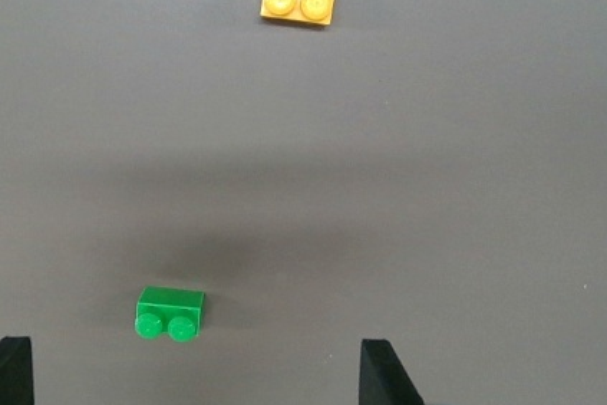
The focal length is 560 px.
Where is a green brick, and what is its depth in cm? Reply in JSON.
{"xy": [174, 310], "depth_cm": 54.7}
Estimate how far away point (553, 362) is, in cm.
57.9
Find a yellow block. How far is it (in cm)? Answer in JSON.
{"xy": [292, 2], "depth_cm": 47.4}
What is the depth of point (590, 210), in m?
0.55
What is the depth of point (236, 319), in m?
0.58
